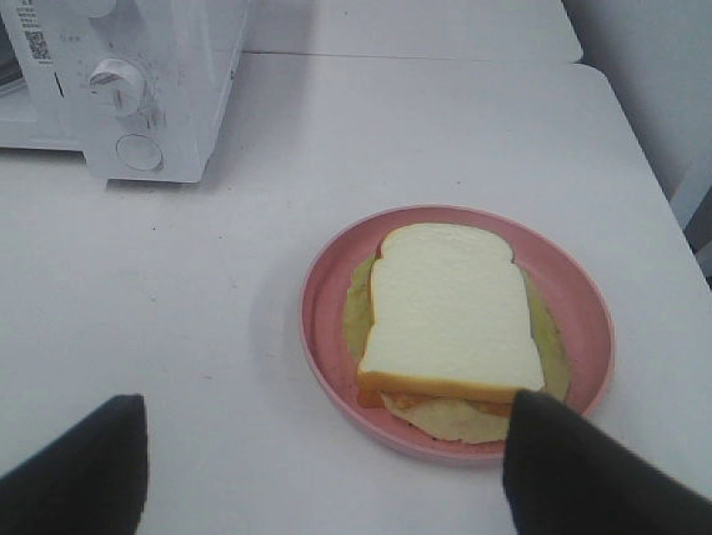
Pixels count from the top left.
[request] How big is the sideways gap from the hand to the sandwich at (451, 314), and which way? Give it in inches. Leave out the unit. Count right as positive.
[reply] 3.3
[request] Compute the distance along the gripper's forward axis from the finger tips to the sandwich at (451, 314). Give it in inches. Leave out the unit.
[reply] 10.1
